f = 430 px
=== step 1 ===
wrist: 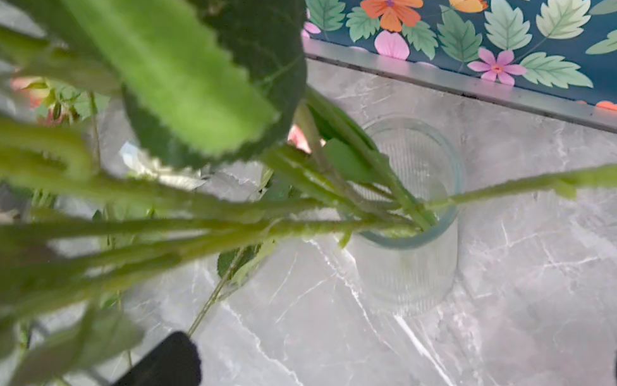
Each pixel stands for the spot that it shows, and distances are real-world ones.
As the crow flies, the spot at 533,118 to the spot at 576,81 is 5.6 cm.
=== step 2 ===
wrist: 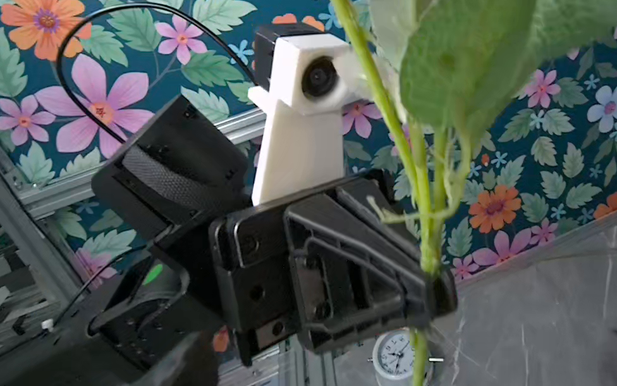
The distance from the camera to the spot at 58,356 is 33.3 cm.
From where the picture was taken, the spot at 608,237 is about 69.9 cm away.
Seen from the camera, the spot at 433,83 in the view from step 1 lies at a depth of 44.9 cm.
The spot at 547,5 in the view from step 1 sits 32.4 cm from the camera.
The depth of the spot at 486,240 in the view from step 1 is 38.3 cm.
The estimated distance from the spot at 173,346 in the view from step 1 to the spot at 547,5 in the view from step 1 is 37.0 cm.
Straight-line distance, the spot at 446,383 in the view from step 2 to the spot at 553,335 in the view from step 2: 17.3 cm.
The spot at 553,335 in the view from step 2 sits 61.7 cm from the camera.
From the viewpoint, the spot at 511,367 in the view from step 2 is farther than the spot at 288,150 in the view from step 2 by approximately 39.6 cm.
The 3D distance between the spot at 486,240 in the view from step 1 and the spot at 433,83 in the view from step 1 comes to 17.1 cm.
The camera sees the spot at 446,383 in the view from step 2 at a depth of 63.9 cm.
